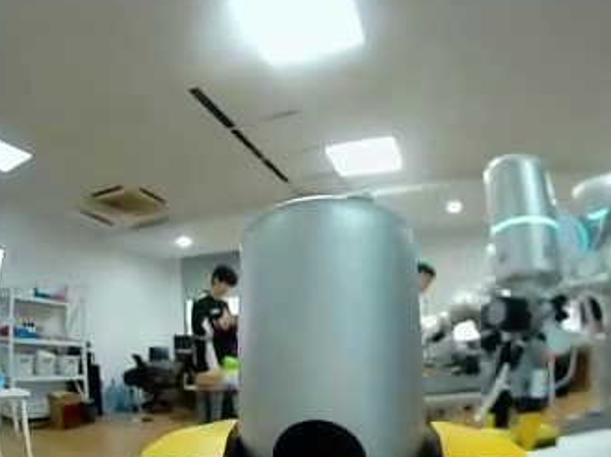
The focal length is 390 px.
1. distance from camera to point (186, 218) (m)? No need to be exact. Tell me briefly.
Roughly 4.8 metres.
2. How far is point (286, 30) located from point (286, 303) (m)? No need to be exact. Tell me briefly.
About 2.1 metres.
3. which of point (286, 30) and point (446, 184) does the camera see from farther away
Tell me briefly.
Point (446, 184), I'd say.
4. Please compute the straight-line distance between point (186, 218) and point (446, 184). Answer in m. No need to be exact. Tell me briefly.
Looks like 3.1 metres.
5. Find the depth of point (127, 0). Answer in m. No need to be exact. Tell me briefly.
Somewhere near 1.7 metres.
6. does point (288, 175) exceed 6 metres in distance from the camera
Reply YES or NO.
NO.
